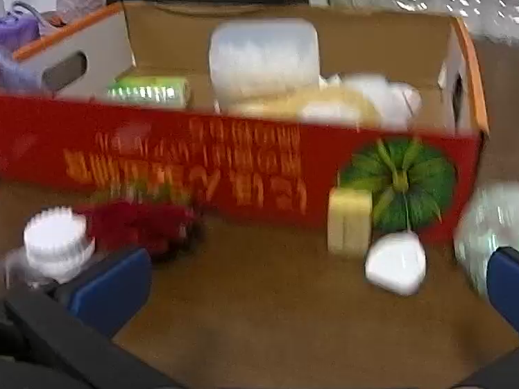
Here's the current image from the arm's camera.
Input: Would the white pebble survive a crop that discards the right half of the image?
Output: no
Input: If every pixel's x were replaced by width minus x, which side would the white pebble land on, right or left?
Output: left
